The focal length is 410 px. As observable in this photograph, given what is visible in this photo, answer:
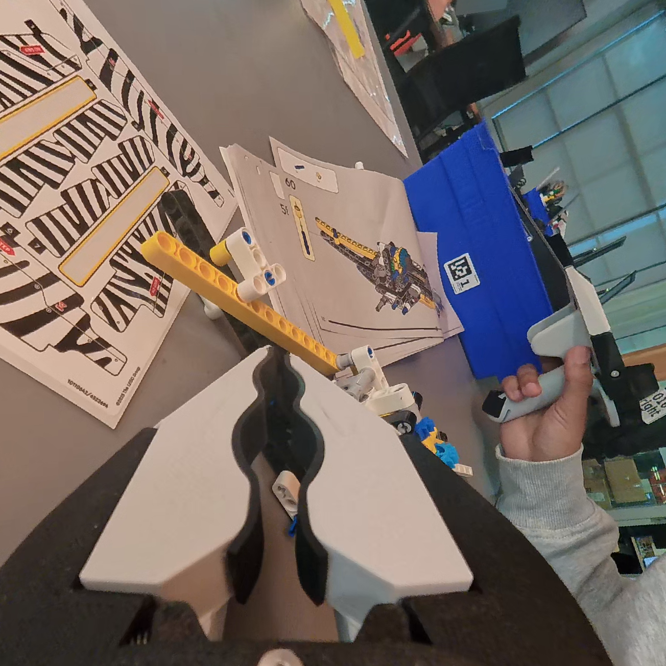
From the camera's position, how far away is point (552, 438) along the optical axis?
40.0 centimetres

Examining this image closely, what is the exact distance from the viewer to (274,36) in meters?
0.347

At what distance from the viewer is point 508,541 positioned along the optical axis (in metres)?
0.070

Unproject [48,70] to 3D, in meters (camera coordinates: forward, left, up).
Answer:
(0.144, 0.097, 0.087)

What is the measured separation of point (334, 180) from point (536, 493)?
32.7 cm

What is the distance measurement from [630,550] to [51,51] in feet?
17.494

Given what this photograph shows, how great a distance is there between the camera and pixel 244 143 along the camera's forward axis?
0.245 m

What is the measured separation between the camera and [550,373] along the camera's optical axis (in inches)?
16.74

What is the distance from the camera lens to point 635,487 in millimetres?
4473

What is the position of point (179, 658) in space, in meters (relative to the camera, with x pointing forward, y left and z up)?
(0.044, 0.019, -0.041)

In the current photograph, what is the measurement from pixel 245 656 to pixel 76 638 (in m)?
0.025

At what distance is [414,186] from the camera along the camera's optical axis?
0.543 meters

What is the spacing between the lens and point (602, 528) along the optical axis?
0.375 m

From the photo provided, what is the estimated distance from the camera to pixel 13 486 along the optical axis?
0.084 metres

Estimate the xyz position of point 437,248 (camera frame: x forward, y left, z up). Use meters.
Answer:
(0.541, -0.121, 0.094)

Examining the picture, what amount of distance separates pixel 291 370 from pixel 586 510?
1.259ft
